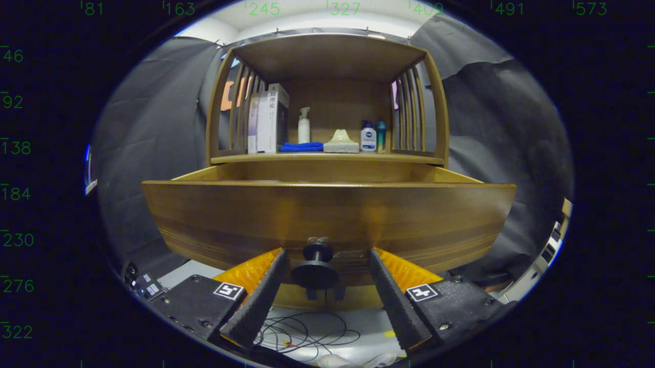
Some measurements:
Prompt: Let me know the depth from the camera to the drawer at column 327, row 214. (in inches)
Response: 5.1

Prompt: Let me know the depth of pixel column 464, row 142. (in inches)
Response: 25.3

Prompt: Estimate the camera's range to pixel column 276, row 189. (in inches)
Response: 4.8

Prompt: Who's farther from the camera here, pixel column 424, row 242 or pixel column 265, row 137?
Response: pixel column 265, row 137

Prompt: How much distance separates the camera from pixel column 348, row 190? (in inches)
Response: 4.9

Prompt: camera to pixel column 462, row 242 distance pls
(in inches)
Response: 5.7

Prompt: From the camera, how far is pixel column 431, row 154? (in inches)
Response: 13.8

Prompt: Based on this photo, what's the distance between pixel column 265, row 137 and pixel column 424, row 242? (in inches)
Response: 19.5

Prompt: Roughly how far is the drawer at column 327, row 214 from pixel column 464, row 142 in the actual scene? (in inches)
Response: 36.8

